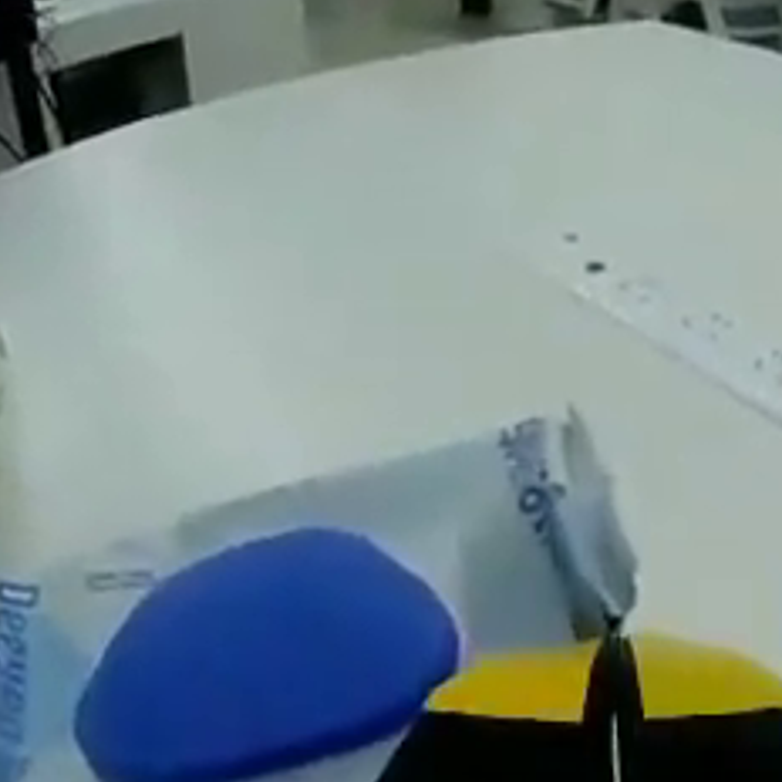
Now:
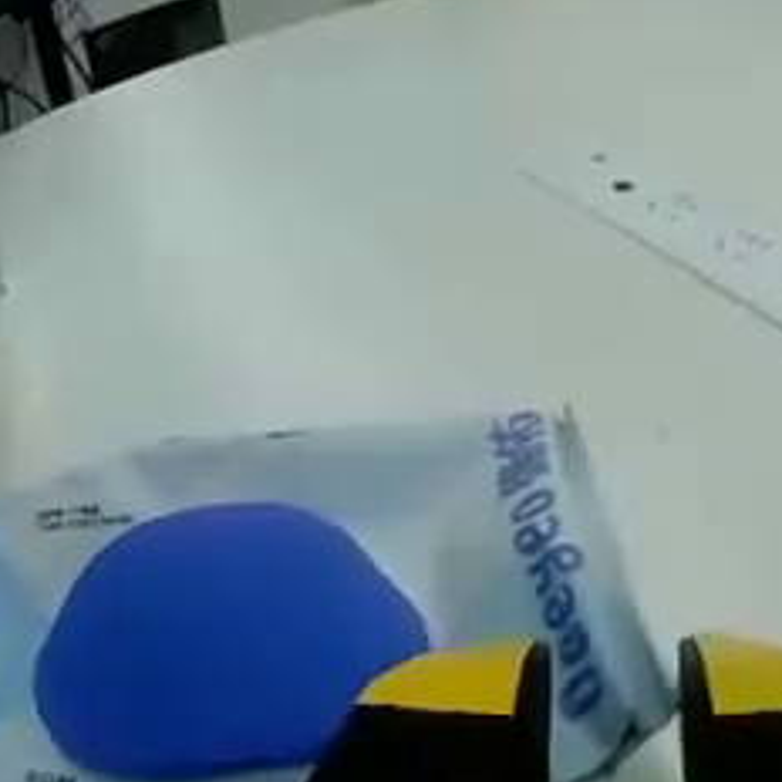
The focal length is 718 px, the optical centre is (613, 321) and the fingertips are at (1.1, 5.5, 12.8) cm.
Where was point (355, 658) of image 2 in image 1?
[395, 661]
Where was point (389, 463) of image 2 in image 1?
[409, 478]
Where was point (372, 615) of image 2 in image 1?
[408, 620]
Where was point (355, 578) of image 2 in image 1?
[392, 587]
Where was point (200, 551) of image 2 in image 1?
[246, 577]
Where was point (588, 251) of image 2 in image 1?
[561, 325]
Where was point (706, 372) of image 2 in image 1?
[679, 442]
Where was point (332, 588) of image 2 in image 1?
[370, 598]
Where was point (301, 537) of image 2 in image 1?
[339, 555]
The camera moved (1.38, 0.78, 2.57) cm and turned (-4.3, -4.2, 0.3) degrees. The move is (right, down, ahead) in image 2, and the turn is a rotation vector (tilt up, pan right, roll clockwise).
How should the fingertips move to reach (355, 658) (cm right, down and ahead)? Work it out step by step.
In image 1: (395, 661)
Lens distortion: large, but it mostly cancels out here
Corrected for the turn = (395, 661) rotated by (4.3, 4.2, -0.3) degrees = (459, 592)
Disparity in x = 459 - 355 = 104 px
Pixels from centre = 459 - 613 = -154 px
Depth = (focal length * move right - pixels from centre * move ahead) / disparity = (718 * 1.38 - (-154) * 2.57) / 104 = (990.84 - (-395.78)) / 104 = 1386.62 / 104 = 13.3 cm
Right of the camera ≈ -5.5 cm
Down from the camera ≈ 7.1 cm
Offset = (right, down, depth) - fingertips = (-5.5, 7.1, 13.3) - (1.1, 5.5, 12.8) = (-6.6, 1.6, 0.5) cm
Between the fingers? no
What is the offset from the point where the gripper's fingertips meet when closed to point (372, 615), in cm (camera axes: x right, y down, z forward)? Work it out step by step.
In image 1: (408, 620)
Lens distortion: large, but it mostly cancels out here
Corrected for the turn = (408, 620) rotated by (4.3, 4.2, -0.3) degrees = (470, 555)
Disparity in x = 470 - 372 = 98 px
Pixels from centre = 470 - 613 = -143 px
Depth = (focal length * move right - pixels from centre * move ahead) / disparity = (718 * 1.38 - (-143) * 2.57) / 98 = (990.84 - (-367.51)) / 98 = 1358.35 / 98 = 13.9 cm
Right of the camera ≈ -5.2 cm
Down from the camera ≈ 6.3 cm
Offset = (right, down, depth) - fingertips = (-5.2, 6.3, 13.9) - (1.1, 5.5, 12.8) = (-6.3, 0.8, 1.1) cm
Between the fingers? no
